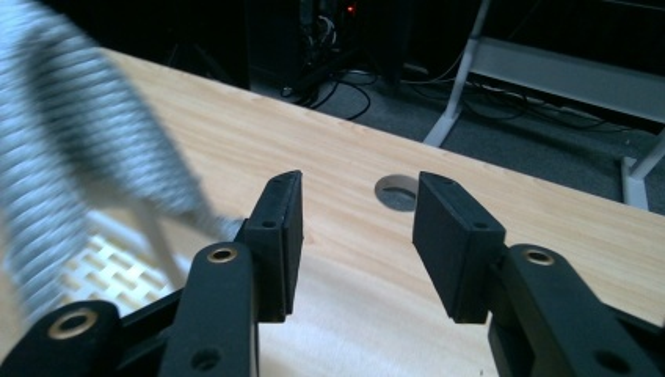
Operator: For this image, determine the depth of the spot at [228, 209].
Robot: Around 29.7 centimeters.
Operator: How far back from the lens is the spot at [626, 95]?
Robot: It's 118.6 centimeters away.
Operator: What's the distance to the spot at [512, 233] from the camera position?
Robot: Roughly 28.4 centimeters.
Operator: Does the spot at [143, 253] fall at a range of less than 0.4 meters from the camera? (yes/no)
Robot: Yes.
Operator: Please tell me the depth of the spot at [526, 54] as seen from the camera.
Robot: Depth: 126.9 centimeters.
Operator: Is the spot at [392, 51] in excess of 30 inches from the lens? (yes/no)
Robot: Yes.
